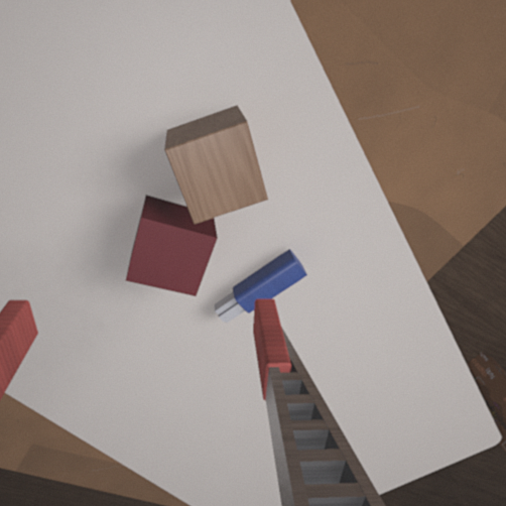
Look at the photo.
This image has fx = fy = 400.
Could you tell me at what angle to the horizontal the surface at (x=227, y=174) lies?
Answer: 0°
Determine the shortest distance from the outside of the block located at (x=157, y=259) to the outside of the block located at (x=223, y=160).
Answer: 6 millimeters
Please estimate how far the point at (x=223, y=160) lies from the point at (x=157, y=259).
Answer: 57 millimeters
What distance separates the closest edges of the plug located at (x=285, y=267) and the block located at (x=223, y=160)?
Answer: 47 millimeters
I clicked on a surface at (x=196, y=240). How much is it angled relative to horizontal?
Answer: 0°
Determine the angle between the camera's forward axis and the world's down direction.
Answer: 31°
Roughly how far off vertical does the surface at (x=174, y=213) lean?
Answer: 0°
